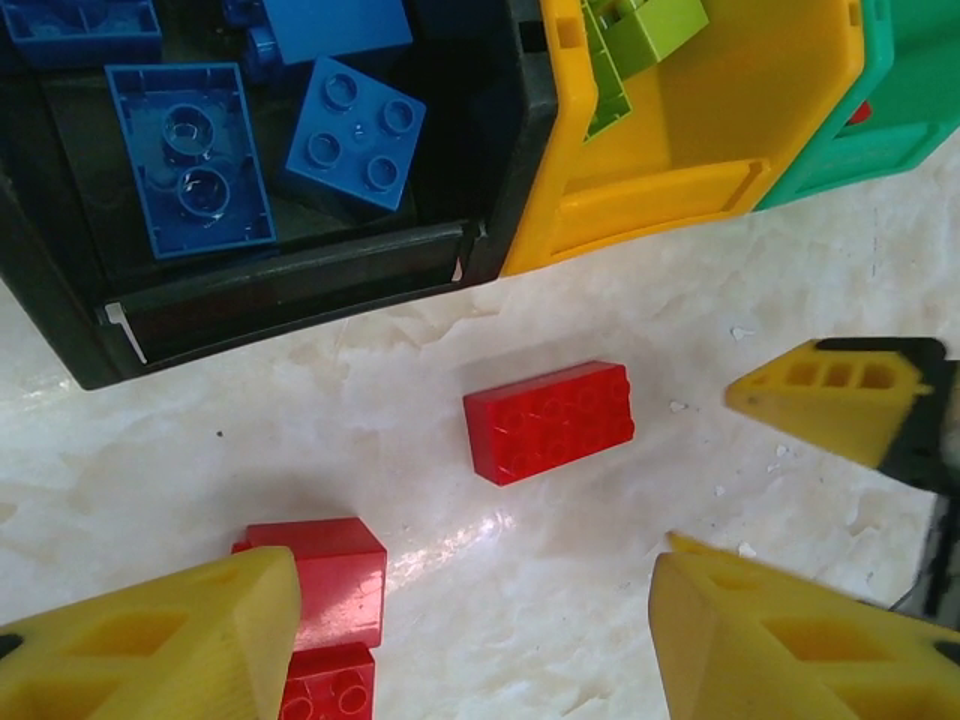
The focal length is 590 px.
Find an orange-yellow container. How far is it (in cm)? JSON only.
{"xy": [725, 113], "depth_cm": 22.6}
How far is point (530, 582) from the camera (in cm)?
24.7
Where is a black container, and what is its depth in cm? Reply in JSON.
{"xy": [122, 315], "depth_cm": 13.2}
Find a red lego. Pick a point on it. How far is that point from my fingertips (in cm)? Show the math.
Where the fingertips would meet: at (475, 580), depth ≈ 9.4 cm
Red lego: at (542, 423), depth ≈ 21.9 cm
Ahead = object depth − fingertip depth = 21.9 − 9.4 = 12.5 cm
Right of the fingertips ≈ 2.6 cm
Down from the fingertips ≈ -1.3 cm
Distance = √(ahead² + right² + down²) = √(12.5² + 2.6² + (-1.3)²) = 12.8 cm
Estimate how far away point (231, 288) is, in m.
0.145
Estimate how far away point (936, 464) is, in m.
0.200
